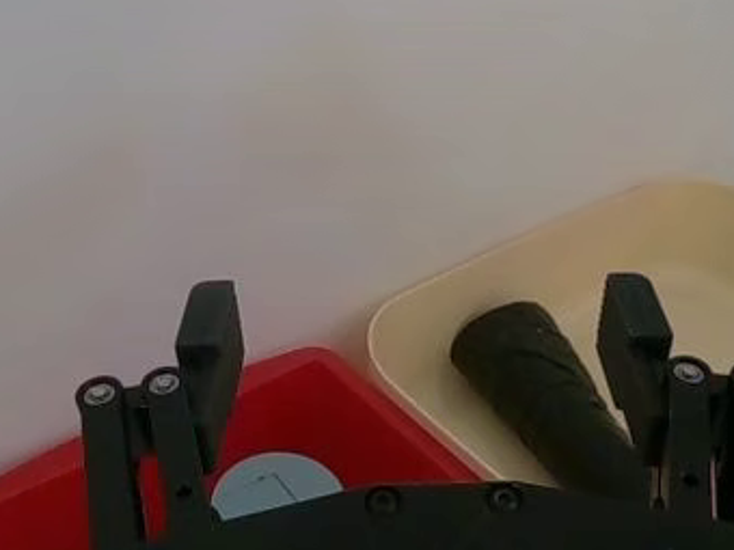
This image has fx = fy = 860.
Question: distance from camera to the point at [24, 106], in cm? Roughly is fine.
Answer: 28 centimeters

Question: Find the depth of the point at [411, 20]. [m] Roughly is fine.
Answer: 0.37 meters

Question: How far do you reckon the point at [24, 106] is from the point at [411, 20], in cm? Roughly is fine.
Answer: 17 centimeters

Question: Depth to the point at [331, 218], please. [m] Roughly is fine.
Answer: 0.40 meters

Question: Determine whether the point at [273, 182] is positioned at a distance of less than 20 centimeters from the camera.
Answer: no

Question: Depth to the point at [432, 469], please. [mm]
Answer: 364 millimeters

